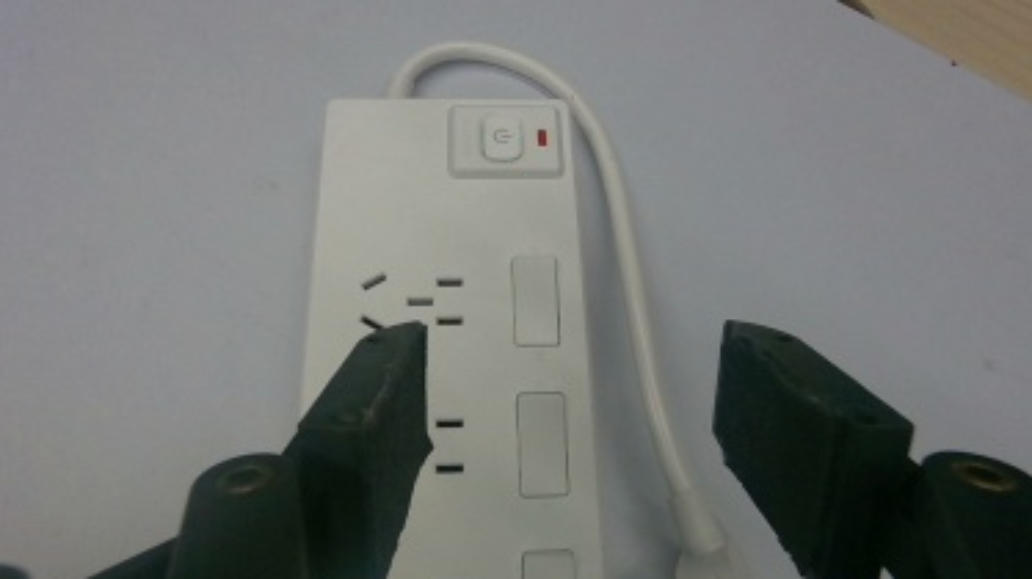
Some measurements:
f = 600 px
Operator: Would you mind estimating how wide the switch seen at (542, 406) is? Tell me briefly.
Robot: 1.3 centimetres or so.
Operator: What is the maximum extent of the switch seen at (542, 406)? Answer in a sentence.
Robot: I'd say 2.9 centimetres.
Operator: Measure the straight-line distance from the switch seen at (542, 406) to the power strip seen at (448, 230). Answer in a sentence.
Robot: The distance is about 6.4 centimetres.
